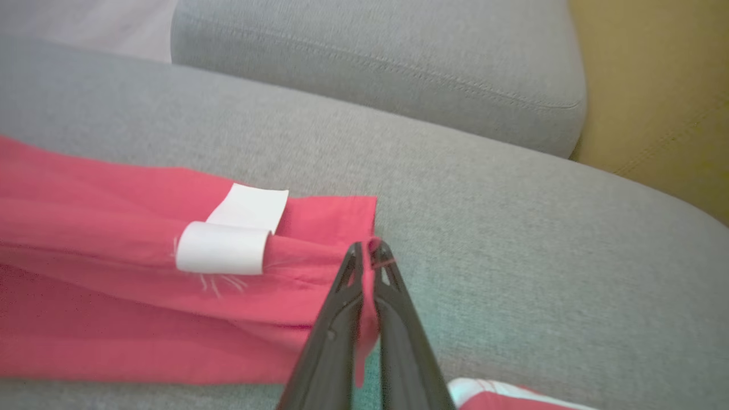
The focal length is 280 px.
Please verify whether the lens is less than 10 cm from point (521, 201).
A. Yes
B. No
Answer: B.
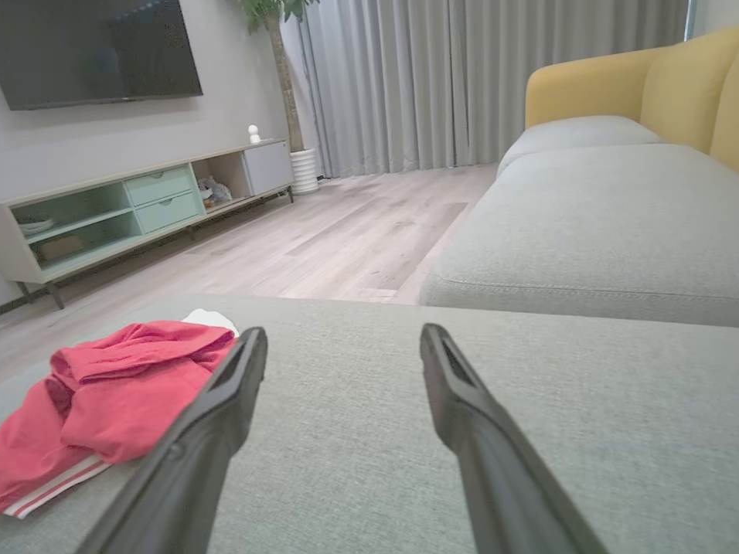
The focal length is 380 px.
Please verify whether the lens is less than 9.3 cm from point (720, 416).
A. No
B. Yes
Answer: A.
